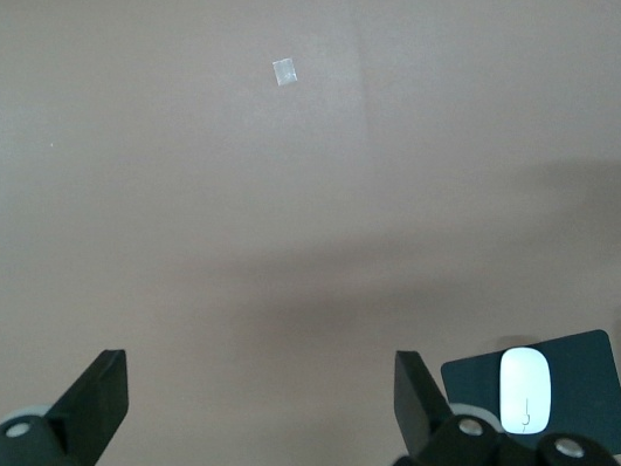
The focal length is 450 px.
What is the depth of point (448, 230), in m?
0.559
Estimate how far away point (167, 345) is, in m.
0.616
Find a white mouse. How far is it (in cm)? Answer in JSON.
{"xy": [525, 390], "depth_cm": 54.4}
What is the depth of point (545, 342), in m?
0.557
